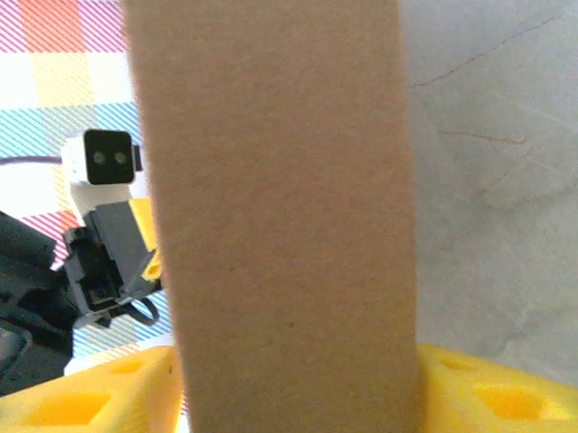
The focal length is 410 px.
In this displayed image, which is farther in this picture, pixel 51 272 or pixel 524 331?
pixel 51 272

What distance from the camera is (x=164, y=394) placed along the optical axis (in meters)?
0.085

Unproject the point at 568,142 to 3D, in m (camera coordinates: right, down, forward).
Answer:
(0.062, -0.017, 0.091)

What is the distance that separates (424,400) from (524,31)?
8.6 cm

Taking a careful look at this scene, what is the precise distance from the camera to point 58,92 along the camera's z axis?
26.41 inches

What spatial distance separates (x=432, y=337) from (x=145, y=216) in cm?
17.9

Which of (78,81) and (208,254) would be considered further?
(78,81)

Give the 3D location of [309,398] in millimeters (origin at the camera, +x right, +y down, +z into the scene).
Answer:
(4, 35, 78)

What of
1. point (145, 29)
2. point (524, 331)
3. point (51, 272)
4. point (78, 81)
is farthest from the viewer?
point (78, 81)

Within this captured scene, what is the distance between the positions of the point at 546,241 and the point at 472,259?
0.079 ft

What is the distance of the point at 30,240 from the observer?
1.045 feet

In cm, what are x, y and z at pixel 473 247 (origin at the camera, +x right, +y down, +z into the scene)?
(5.4, 0.9, 11.9)

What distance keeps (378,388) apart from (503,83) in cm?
8.0

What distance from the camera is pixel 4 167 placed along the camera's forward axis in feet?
2.113

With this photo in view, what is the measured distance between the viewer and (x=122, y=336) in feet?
2.426

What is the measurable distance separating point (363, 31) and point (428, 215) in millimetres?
81

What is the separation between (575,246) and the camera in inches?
3.67

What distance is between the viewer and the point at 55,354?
1.093ft

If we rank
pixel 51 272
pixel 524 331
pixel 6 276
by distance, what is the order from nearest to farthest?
pixel 524 331, pixel 6 276, pixel 51 272

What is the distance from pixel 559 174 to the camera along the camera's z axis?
94mm

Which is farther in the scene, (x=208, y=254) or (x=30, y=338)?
(x=30, y=338)

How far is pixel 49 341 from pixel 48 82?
508mm

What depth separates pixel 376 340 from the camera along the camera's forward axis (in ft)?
0.251
